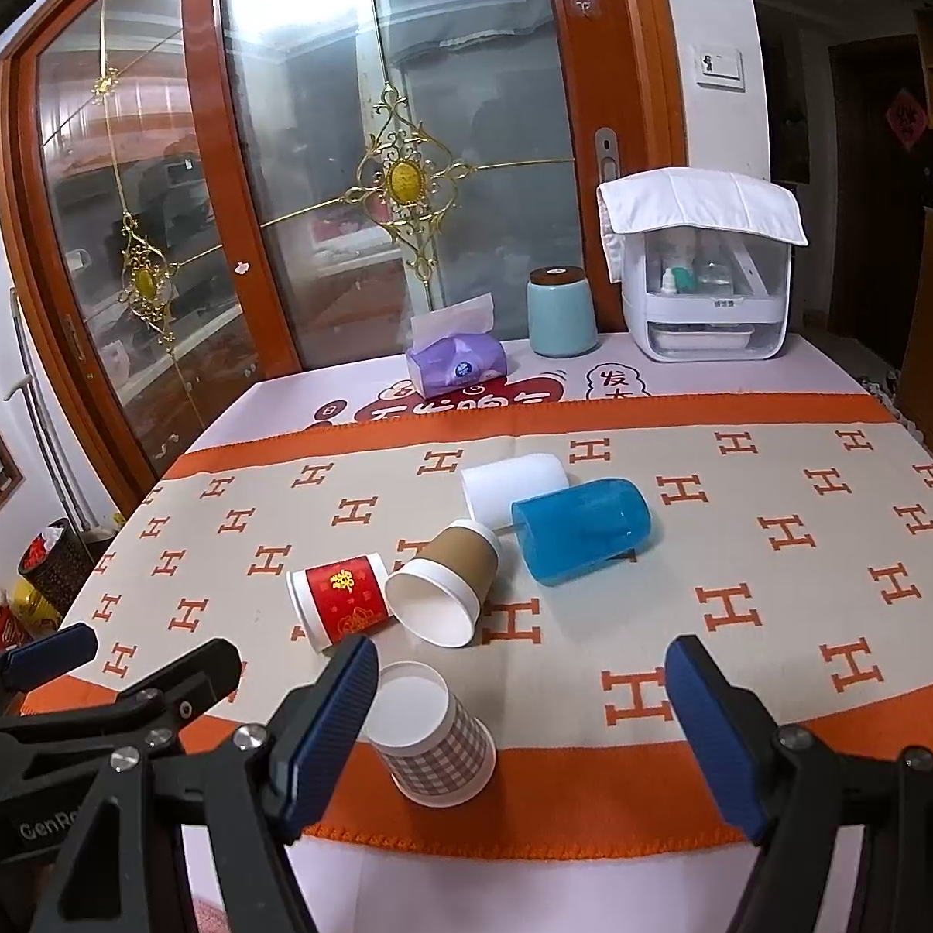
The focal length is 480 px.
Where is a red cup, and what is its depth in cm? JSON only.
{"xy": [336, 598], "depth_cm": 33.2}
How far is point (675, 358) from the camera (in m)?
0.680
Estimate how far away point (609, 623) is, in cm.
35.3
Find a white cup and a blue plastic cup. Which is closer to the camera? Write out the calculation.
White cup: pixel (491, 486), depth: about 41.1 cm
Blue plastic cup: pixel (568, 531), depth: about 36.2 cm
Depths: 36.2 < 41.1
Closer: blue plastic cup
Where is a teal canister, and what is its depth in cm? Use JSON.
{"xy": [560, 315], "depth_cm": 68.7}
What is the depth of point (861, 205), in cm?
196.9
